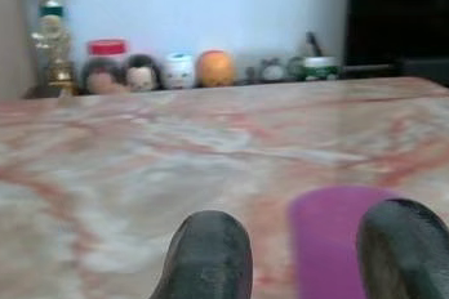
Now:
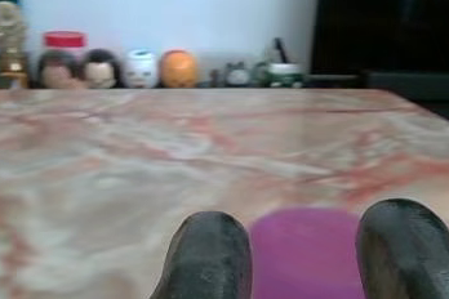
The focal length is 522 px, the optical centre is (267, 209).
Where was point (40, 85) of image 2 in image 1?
[86, 92]
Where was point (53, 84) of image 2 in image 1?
[98, 90]
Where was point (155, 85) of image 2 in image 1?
[194, 85]
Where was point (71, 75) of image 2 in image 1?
[114, 80]
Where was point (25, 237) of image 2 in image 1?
[88, 227]
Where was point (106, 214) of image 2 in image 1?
[158, 205]
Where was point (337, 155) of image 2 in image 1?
[372, 141]
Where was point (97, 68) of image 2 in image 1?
[138, 73]
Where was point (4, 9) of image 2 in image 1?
[50, 22]
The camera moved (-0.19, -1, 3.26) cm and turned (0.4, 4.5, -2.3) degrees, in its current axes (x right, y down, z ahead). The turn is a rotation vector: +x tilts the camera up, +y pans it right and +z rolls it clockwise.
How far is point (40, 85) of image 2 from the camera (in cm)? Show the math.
In image 1: (86, 92)
Lens distortion: small
Corrected for the turn = (86, 92) rotated by (-0.4, -4.5, 2.3) degrees = (44, 84)
Shift in x = 44 - 40 = 4 px, too small to triangulate
Depth by eye ≈ 134.0 cm
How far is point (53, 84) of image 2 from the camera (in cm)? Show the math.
In image 1: (98, 90)
Lens distortion: small
Corrected for the turn = (98, 90) rotated by (-0.4, -4.5, 2.3) degrees = (57, 83)
Shift in x = 57 - 53 = 4 px, too small to triangulate
Depth by eye ≈ 130.3 cm
